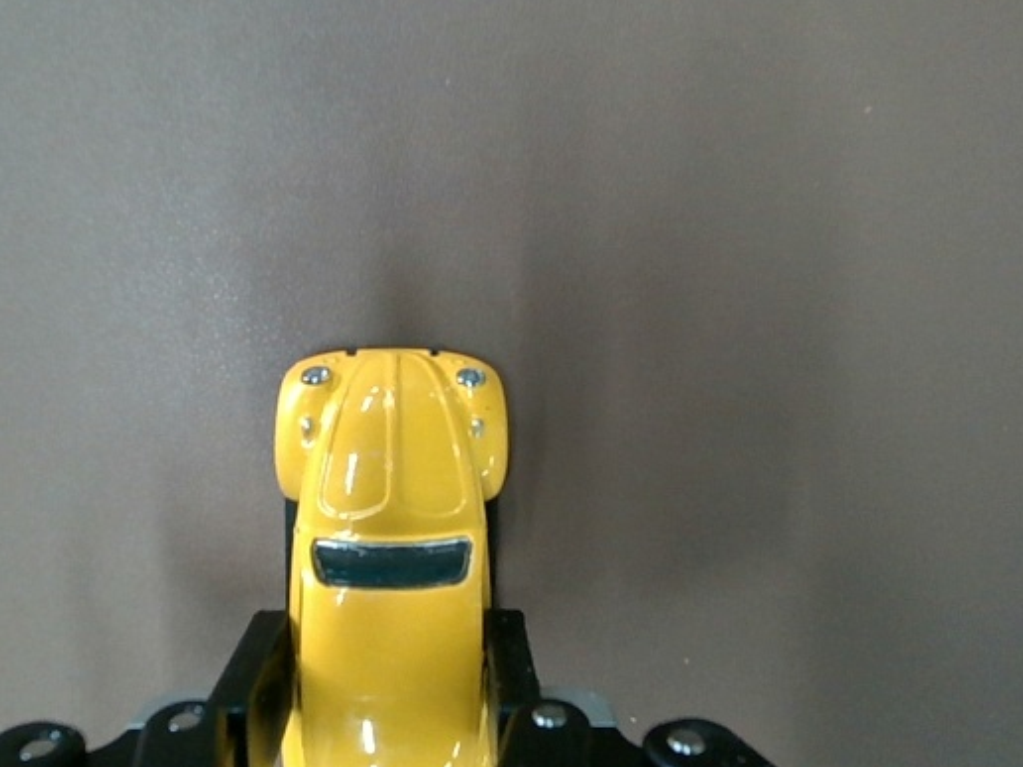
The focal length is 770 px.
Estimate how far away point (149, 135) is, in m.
0.163
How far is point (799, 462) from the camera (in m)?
0.176
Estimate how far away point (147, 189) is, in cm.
16.4
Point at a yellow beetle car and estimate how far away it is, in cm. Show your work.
Location: (391, 437)
Edge pixels: (288, 588), (490, 588)
Apparent size = 490 − 288 = 202 px
Physical size ≈ 4.0 cm
Depth = focal length × physical size ÷ apparent size = 770 × 4.0 ÷ 202 = 15.2 cm
